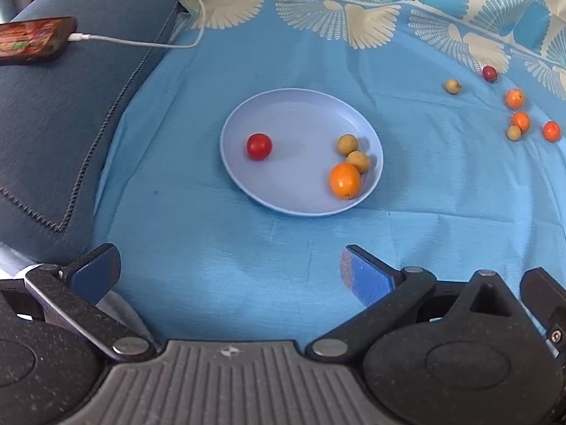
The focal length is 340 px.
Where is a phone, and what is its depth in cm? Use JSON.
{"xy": [16, 41], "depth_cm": 29.7}
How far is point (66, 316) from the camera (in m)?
0.066
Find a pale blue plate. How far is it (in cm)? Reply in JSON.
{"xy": [288, 107], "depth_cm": 43.5}
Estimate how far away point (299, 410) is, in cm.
4.2
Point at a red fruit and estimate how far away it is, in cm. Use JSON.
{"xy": [259, 146], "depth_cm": 38.0}
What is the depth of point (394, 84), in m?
0.476
